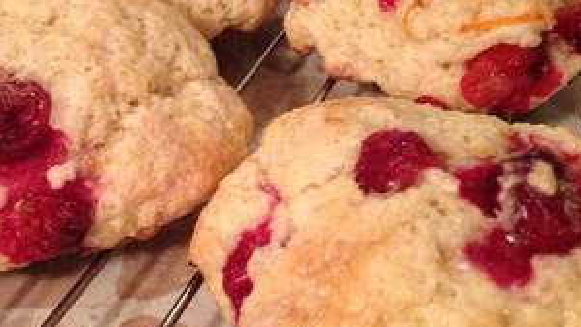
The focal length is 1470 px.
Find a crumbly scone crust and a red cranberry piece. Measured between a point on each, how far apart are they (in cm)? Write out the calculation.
Crumbly scone crust: pixel (94, 98), depth ≈ 25.5 cm
Red cranberry piece: pixel (393, 160), depth ≈ 23.4 cm
Gap in the image plane ≈ 5.0 cm
Depth gap = 25.5 − 23.4 = 2.1 cm
Distance = √(gap in the image plane² + depth gap²) = √(5.0² + 2.1²) = 5.4 cm
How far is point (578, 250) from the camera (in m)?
0.22
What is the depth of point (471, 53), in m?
0.27
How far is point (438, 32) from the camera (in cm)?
27.2
